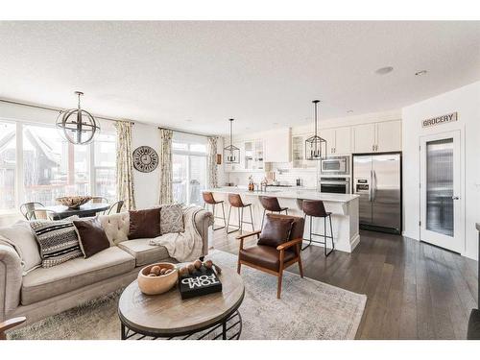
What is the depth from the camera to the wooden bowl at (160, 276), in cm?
168.0
